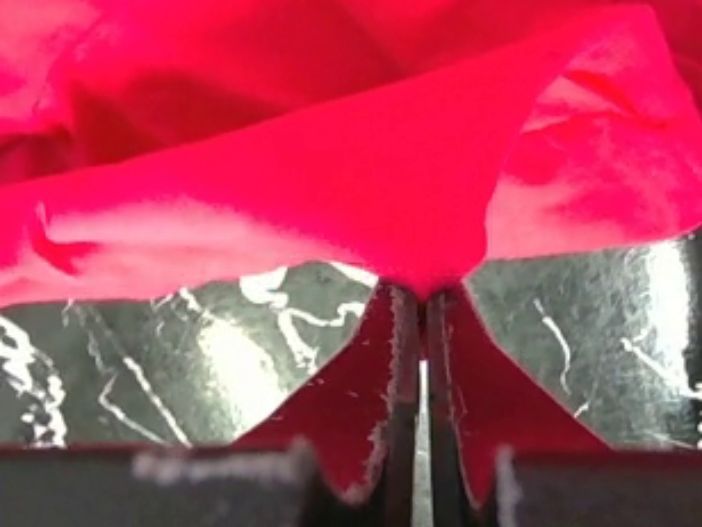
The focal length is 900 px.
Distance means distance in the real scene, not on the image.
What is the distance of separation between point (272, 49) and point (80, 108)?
0.07m

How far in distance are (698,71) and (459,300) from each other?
157 millimetres

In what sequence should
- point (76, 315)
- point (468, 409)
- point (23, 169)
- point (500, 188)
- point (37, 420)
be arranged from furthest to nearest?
1. point (37, 420)
2. point (76, 315)
3. point (23, 169)
4. point (500, 188)
5. point (468, 409)

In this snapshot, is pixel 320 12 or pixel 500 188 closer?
pixel 320 12

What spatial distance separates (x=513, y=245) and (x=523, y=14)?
3.12 inches

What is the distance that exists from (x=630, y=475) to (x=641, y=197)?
0.26 metres

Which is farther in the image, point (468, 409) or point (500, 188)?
point (500, 188)

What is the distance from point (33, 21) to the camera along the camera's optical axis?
0.912ft

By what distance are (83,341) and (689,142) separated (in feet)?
0.85

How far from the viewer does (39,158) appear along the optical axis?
1.023 feet

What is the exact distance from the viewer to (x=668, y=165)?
269 millimetres

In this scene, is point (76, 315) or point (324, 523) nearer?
point (324, 523)

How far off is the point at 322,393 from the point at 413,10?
0.594ft

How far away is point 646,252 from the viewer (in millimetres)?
312

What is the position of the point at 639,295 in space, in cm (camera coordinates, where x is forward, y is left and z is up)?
(32.6, -10.7, -1.2)

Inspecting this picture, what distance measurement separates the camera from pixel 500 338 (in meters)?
0.35

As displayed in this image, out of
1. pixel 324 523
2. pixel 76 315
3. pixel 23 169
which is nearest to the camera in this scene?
pixel 324 523

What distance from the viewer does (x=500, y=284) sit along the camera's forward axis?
333 mm

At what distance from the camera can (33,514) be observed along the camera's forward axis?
0.04 m

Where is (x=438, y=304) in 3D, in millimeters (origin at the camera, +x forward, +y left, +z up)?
(129, -13, -6)

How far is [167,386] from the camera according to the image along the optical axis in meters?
0.40

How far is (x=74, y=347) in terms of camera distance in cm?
39.5

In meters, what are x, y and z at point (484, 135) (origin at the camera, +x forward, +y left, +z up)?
(0.192, -0.029, 0.028)
